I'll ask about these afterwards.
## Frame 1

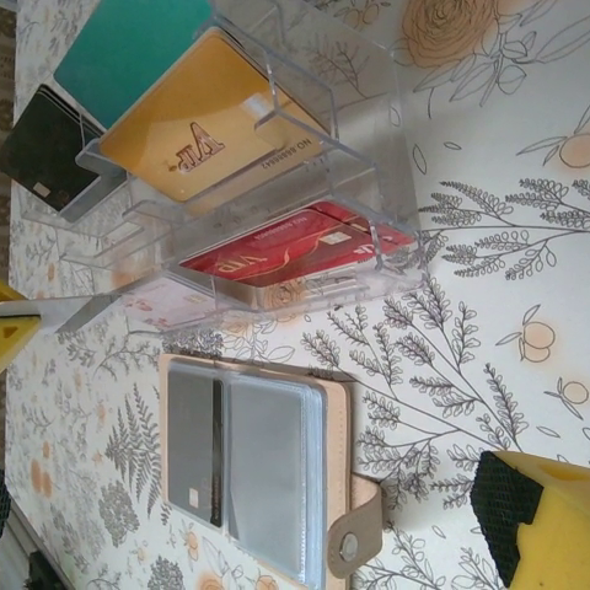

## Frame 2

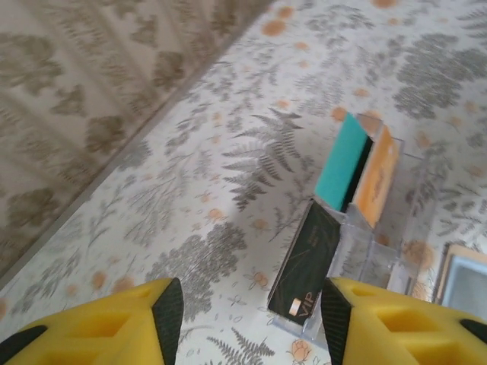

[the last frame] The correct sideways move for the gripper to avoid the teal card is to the left.
